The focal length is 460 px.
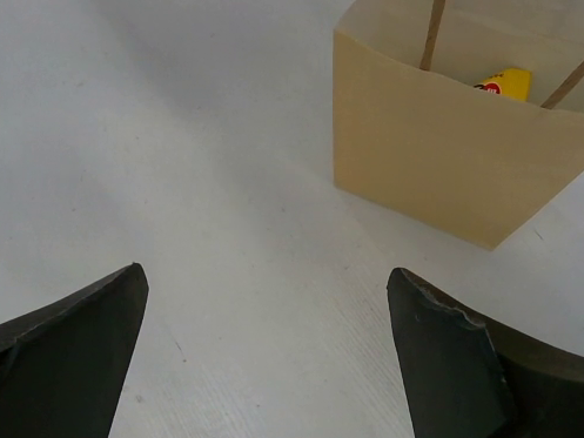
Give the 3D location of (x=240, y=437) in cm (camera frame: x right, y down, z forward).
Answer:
(-4.1, 17.5, 36.2)

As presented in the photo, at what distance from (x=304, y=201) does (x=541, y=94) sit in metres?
0.205

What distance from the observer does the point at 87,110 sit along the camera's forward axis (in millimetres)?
479

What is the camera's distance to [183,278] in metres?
0.410

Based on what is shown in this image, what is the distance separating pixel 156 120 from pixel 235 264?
0.577 feet

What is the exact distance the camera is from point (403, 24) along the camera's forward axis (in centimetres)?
30.6

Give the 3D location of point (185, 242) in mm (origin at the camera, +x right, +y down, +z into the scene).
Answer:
(-98, 22, 421)

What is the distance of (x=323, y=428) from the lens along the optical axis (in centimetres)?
35.9

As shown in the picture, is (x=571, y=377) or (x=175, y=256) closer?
(x=571, y=377)

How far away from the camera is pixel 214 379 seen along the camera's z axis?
378mm

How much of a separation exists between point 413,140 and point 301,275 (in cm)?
16.4

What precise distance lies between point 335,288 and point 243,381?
10.9 cm

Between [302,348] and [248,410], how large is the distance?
6.6cm

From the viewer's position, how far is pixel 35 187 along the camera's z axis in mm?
454

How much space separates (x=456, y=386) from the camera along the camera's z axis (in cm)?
9.2

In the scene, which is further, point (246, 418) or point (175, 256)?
point (175, 256)

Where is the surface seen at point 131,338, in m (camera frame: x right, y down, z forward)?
(-0.048, 0.036, 0.135)

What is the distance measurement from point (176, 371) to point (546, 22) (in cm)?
36.1

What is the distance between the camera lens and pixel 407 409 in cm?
35.9

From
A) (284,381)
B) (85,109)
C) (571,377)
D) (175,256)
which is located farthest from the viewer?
(85,109)

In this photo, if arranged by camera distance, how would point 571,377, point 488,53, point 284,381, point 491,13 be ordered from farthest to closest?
point 284,381, point 488,53, point 491,13, point 571,377

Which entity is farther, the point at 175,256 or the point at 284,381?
the point at 175,256

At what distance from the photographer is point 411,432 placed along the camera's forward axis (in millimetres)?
353
